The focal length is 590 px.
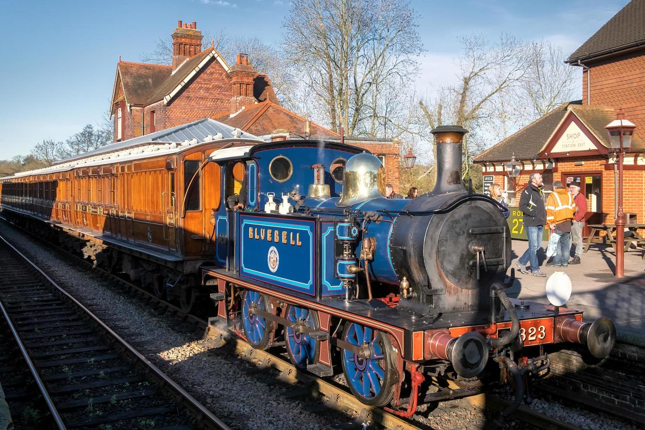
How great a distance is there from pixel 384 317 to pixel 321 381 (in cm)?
142

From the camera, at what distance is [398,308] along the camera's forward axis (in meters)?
5.49

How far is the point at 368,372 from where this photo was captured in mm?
5602

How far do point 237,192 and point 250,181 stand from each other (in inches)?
46.3

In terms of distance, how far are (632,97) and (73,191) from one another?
17.5m

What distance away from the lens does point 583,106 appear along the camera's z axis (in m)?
17.9

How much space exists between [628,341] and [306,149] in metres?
4.35

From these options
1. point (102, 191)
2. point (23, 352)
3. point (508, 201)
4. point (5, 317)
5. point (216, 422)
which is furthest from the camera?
point (508, 201)

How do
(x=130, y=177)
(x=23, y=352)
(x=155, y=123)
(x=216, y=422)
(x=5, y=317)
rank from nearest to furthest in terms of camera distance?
(x=216, y=422) → (x=23, y=352) → (x=5, y=317) → (x=130, y=177) → (x=155, y=123)

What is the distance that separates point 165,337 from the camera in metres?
8.80

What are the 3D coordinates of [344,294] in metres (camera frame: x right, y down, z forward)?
(0.22, 0.82, 6.10)

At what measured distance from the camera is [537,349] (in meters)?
5.78

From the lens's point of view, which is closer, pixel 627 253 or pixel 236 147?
pixel 236 147

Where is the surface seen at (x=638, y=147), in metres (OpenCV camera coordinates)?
(8.45, -1.80, 15.65)

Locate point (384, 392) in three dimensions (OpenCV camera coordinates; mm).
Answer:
(559, 1593, 5272)

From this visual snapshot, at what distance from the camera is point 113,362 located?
769 cm

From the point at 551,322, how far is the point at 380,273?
1641mm

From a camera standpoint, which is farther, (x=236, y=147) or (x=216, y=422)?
(x=236, y=147)

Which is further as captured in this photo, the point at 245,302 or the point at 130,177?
the point at 130,177

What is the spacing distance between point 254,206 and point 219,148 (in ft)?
9.16

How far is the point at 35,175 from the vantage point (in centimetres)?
2651

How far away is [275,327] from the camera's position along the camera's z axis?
23.7 ft

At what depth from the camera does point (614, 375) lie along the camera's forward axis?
603 cm
